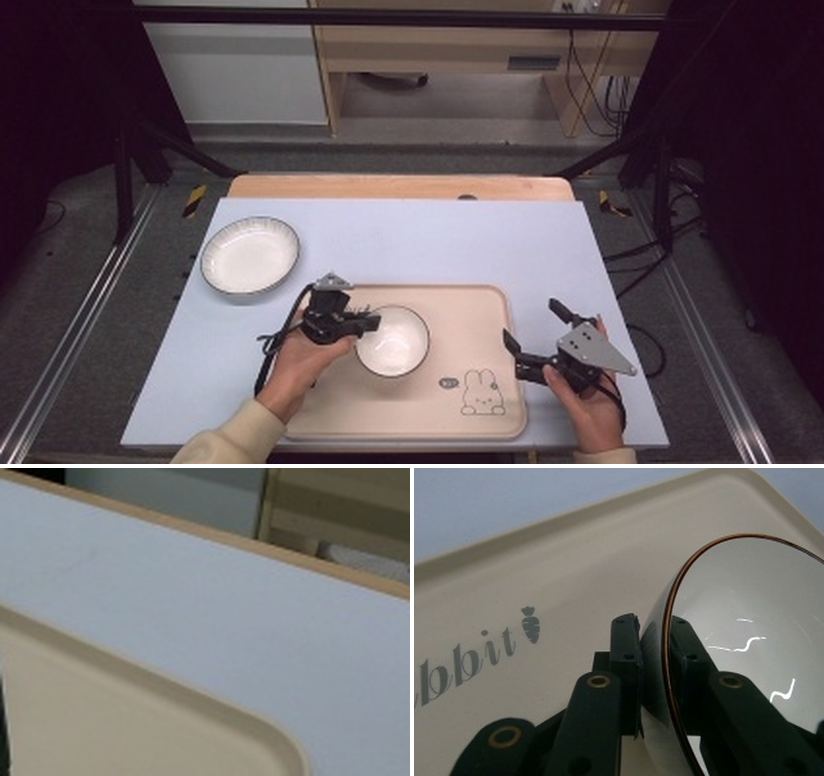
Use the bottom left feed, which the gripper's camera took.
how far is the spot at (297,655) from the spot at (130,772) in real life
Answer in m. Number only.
0.139

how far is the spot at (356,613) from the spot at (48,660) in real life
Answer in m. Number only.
0.214

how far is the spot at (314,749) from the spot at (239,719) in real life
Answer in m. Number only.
0.037

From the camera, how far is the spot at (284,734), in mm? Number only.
228

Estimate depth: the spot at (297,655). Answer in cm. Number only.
31.7

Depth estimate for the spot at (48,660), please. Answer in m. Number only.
0.277

